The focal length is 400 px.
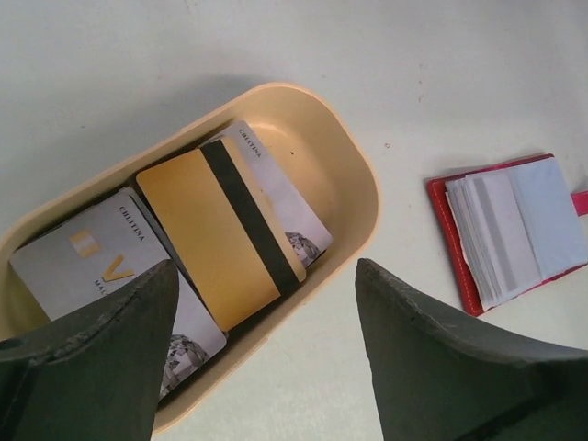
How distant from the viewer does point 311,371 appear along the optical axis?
0.23 metres

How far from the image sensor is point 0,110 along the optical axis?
185 millimetres

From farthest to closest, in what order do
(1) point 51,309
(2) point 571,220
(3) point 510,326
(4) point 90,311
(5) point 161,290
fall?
(2) point 571,220 → (3) point 510,326 → (1) point 51,309 → (5) point 161,290 → (4) point 90,311

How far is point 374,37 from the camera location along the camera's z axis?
30.9 centimetres

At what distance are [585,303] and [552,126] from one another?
0.545 feet

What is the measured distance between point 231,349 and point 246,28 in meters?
0.20

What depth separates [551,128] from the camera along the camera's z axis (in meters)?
0.39

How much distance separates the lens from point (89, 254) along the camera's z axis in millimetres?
165

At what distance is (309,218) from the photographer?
0.22 m

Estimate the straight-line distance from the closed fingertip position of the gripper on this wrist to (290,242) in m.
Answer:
0.07

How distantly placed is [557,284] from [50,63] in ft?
1.33

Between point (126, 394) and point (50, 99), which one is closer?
point (126, 394)

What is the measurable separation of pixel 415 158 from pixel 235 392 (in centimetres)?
20.7

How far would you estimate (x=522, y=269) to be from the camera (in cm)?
30.7

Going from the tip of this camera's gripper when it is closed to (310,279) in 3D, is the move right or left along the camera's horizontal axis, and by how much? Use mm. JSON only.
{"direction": "right", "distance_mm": 19}

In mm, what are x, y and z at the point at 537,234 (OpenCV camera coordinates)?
(195, 12, 327)

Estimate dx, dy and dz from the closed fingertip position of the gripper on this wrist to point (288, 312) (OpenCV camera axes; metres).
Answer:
(0.008, 0.025, 0.037)

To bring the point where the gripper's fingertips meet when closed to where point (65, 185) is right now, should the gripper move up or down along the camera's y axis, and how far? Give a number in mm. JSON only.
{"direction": "up", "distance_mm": 36}

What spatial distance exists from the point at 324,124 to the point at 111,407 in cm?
18.2

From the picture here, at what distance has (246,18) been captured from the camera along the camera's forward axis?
10.24 inches

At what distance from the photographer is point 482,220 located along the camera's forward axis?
294 millimetres

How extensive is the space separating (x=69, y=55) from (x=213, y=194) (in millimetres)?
112

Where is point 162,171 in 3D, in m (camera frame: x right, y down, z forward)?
(-0.064, -0.024, 0.186)

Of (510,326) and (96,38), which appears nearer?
(96,38)

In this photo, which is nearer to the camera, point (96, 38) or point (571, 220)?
point (96, 38)

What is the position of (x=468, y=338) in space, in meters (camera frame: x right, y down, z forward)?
(0.033, 0.023, 0.077)

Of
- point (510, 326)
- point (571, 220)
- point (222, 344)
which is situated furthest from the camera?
point (571, 220)
